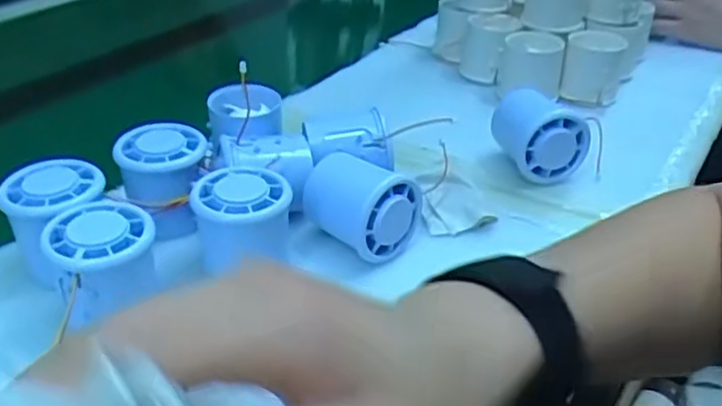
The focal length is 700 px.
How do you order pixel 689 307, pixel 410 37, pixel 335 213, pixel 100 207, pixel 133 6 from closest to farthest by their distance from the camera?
pixel 689 307, pixel 100 207, pixel 335 213, pixel 410 37, pixel 133 6

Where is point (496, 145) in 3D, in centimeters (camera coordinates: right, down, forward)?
(10.6, -4.5, 55.0)

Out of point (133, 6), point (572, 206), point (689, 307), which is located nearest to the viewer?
point (689, 307)

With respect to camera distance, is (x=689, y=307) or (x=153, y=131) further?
(x=153, y=131)

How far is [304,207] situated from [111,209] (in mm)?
123

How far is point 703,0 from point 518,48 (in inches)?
11.52

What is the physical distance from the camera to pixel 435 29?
715mm

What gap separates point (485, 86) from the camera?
2.161ft

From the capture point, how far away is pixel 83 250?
13.83 inches

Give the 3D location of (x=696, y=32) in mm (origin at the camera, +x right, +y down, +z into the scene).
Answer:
(367, -186, 768)

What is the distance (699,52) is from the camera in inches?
29.81

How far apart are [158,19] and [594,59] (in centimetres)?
125.9

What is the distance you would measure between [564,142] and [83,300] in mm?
334

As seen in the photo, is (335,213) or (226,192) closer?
(226,192)

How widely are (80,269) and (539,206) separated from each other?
1.002 ft

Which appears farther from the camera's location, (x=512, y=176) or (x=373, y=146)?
(x=512, y=176)

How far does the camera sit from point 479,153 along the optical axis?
551 mm

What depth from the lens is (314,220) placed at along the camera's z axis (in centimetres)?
45.2

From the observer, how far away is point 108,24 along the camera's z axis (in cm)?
168.8

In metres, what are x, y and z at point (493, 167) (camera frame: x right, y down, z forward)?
(0.101, -0.027, 0.534)

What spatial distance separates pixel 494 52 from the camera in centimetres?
64.8

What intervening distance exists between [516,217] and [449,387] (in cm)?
32.4

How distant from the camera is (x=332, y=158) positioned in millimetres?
460
